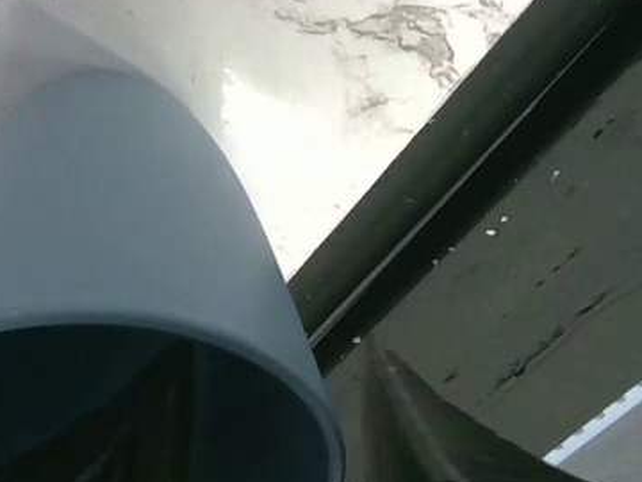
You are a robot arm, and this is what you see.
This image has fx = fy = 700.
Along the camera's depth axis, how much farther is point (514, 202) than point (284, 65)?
Around 0.041 metres
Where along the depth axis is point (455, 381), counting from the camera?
Around 0.258 metres
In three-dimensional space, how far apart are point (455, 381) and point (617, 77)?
Around 0.117 metres
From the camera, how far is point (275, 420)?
Around 0.130 metres
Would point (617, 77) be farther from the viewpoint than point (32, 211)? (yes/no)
Yes
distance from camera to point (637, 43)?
Around 0.197 metres
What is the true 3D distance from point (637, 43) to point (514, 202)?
Around 0.055 metres
